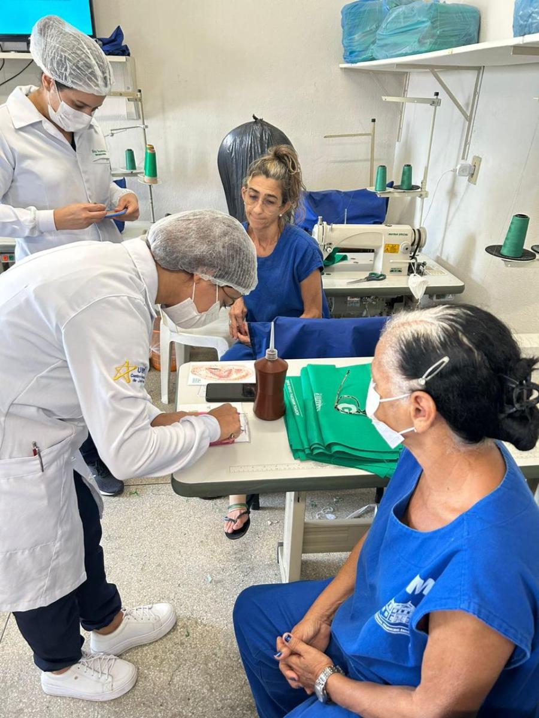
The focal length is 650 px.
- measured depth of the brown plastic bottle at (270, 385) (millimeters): 1528
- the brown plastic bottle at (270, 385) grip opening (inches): 2.6
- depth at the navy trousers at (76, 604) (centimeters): 151.6
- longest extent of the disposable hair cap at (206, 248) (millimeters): 232
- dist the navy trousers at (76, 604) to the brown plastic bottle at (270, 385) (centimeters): 68.6
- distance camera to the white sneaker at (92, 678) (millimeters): 1640
